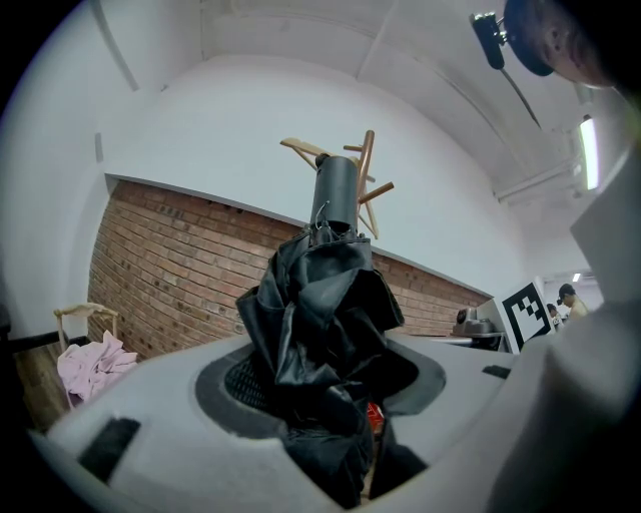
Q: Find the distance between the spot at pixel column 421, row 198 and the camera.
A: approximately 83.1 centimetres
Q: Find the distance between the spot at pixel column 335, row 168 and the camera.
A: approximately 10.6 centimetres
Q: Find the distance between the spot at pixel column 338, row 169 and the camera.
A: approximately 10.5 centimetres
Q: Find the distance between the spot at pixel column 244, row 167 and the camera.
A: approximately 62.3 centimetres
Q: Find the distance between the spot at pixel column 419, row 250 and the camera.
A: approximately 78.0 centimetres
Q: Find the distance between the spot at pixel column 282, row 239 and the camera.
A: approximately 76.3 centimetres
